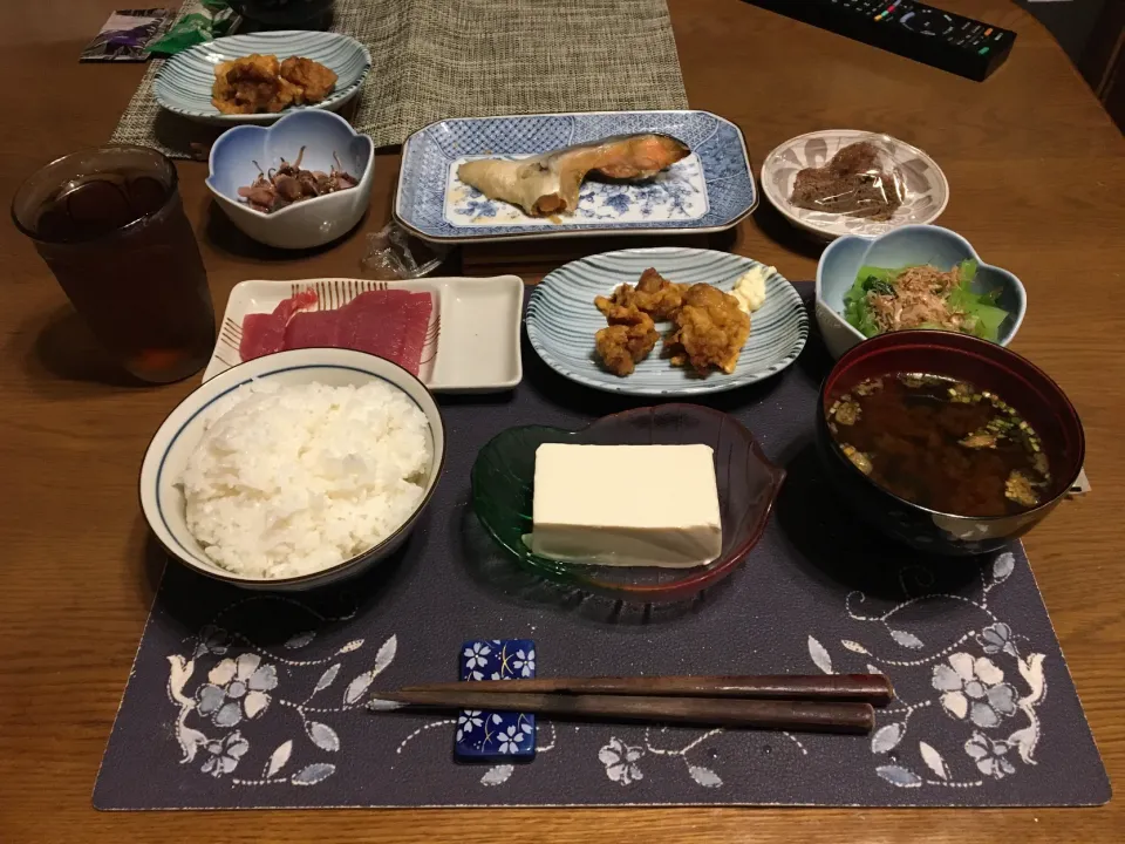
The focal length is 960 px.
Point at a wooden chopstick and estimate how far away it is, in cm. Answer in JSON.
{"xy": [652, 709], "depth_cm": 38.4}
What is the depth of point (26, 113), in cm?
71.6
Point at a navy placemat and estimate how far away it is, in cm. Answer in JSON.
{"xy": [769, 616], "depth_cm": 41.9}
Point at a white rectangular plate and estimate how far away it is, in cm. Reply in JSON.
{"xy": [449, 334], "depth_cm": 53.2}
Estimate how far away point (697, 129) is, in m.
0.659
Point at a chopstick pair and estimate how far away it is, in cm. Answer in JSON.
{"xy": [672, 699], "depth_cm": 38.6}
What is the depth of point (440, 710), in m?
0.393
